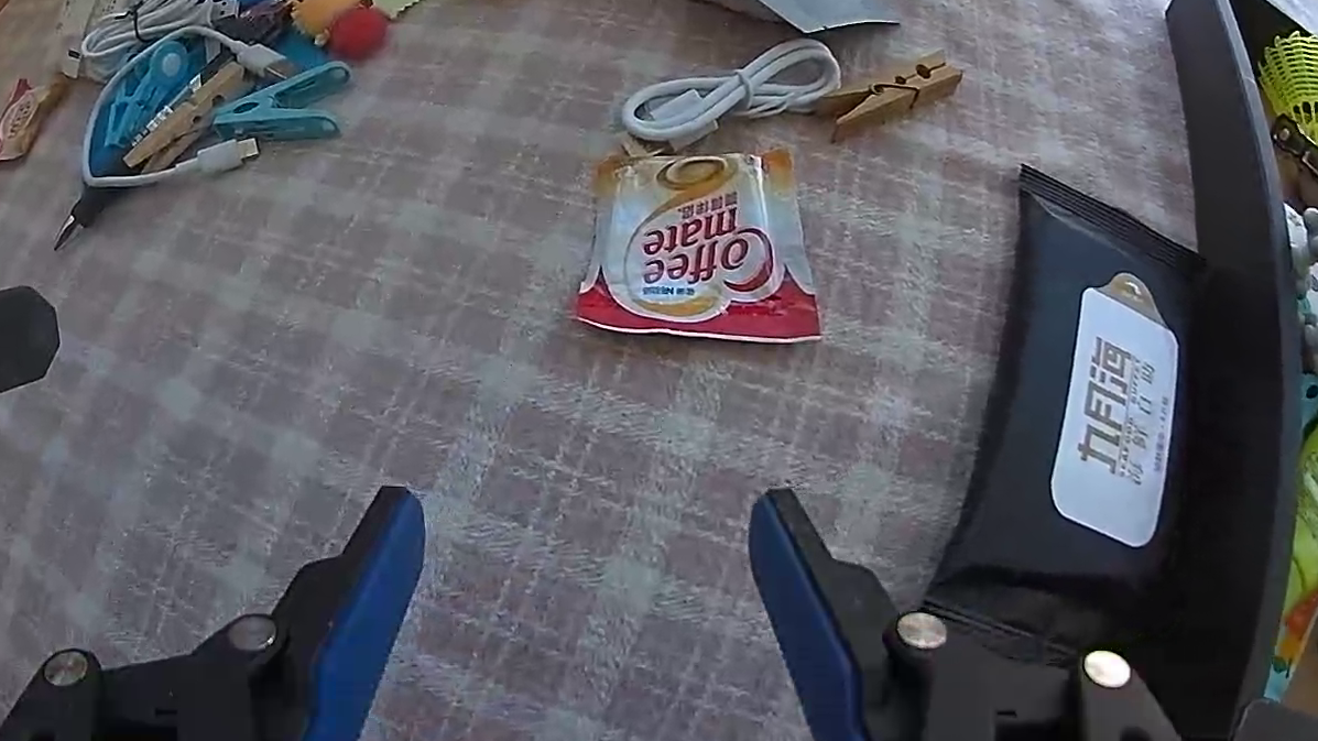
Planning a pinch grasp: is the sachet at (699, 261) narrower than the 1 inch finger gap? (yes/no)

No.

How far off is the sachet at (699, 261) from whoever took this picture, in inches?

Close to 7.1 inches.

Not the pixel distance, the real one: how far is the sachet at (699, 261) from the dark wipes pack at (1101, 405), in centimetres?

Around 11.9 centimetres.

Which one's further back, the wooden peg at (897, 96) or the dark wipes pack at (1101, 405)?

I'd go with the wooden peg.

